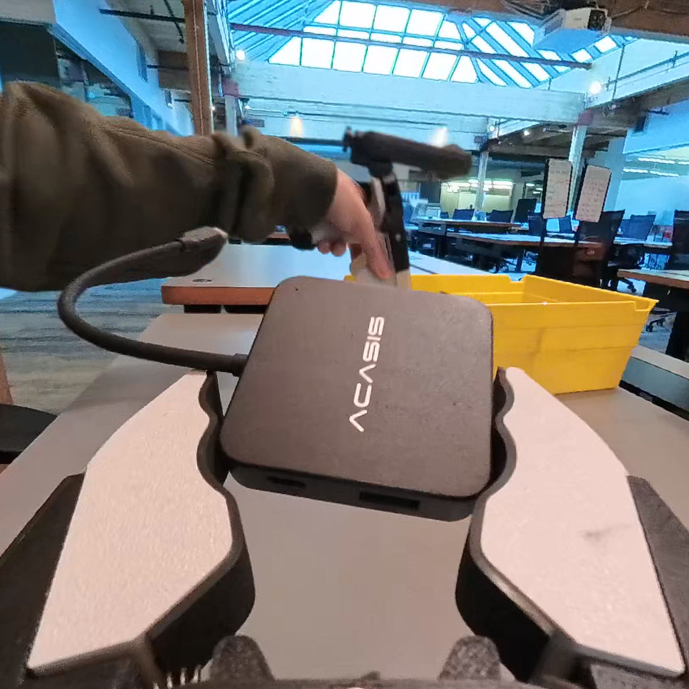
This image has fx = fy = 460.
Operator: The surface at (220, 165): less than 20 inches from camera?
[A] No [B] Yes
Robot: B
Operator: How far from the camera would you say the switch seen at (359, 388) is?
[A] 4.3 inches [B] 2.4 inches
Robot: A
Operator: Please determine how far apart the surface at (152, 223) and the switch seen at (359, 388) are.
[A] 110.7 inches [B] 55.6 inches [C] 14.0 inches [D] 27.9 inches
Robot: C
